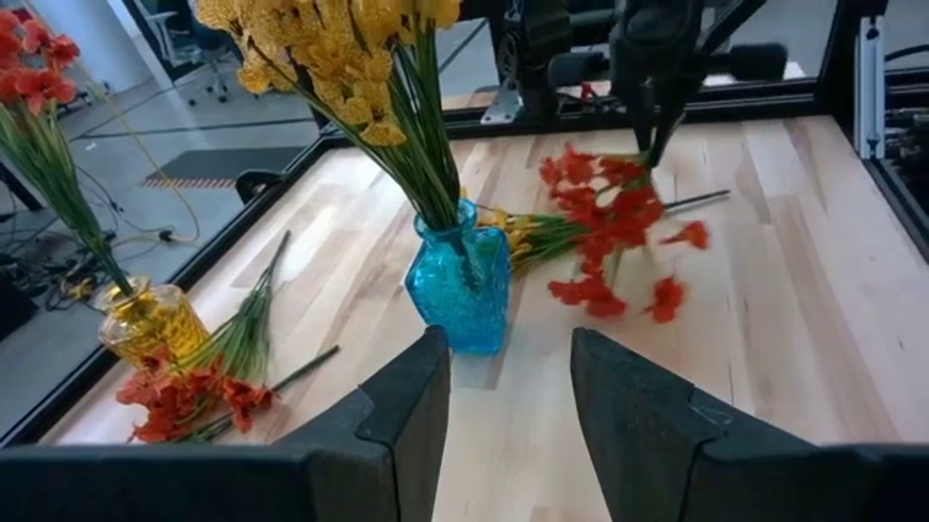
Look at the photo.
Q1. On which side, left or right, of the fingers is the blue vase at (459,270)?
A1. left

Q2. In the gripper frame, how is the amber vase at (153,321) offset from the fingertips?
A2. left 11.3 inches, then down 5.1 inches, then forward 10.5 inches

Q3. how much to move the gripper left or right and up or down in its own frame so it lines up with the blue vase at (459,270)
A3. left 0.7 inches, then down 2.5 inches

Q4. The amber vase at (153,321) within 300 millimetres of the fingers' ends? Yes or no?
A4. no

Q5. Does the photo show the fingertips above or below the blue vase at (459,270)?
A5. below

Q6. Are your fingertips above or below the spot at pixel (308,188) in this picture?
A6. below

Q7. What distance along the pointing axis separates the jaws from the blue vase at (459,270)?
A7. ~8.8 inches

